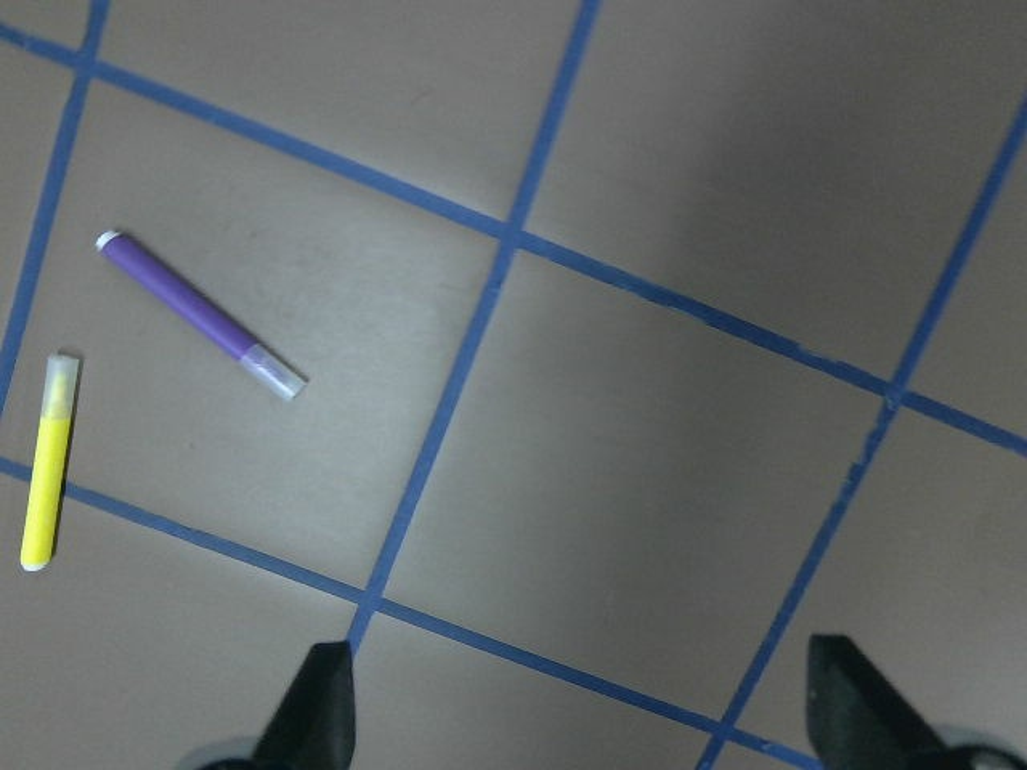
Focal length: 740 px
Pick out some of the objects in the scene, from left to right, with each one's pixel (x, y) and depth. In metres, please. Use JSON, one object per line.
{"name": "yellow marker", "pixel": [53, 432], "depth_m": 0.424}
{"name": "purple marker", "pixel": [121, 249], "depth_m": 0.405}

